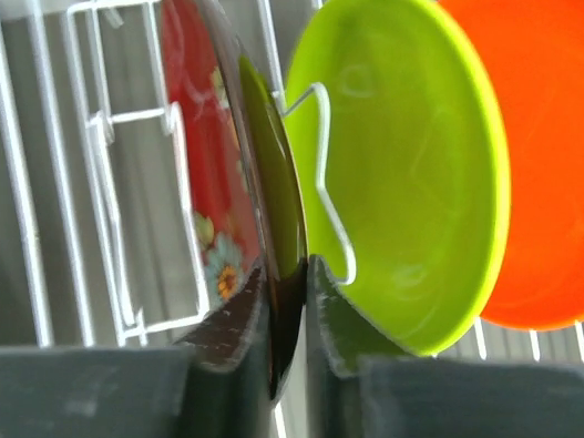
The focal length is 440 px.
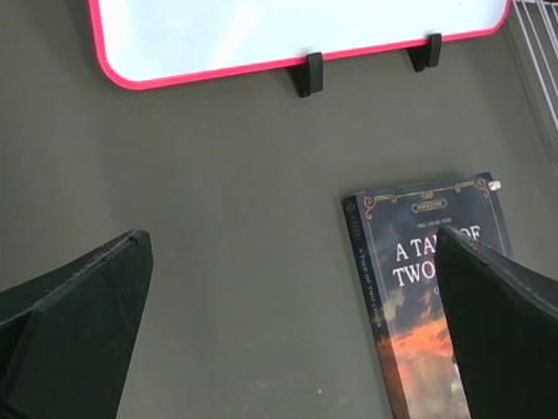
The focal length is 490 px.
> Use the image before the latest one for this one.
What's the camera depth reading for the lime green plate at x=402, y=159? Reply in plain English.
That's 16.8 centimeters.
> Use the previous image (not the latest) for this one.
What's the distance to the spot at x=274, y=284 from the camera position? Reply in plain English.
Looks like 10.8 centimeters.
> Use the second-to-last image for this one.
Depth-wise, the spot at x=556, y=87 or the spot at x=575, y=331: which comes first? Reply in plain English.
I'd say the spot at x=556, y=87.
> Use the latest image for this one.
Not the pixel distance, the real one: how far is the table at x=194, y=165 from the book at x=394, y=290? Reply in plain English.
Roughly 17.6 centimeters.
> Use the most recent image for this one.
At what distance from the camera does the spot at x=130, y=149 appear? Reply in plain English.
I'd estimate 32.6 centimeters.
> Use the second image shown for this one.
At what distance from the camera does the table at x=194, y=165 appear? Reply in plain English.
Looks like 34.4 centimeters.
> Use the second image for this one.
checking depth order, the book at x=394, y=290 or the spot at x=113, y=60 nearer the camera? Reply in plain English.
The spot at x=113, y=60, by the look of it.
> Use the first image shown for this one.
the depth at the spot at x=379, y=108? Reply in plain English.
Roughly 17.6 centimeters.
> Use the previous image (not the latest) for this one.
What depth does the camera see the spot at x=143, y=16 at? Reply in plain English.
Looks like 23.7 centimeters.
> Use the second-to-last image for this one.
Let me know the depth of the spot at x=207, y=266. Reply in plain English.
I'd say 21.3 centimeters.
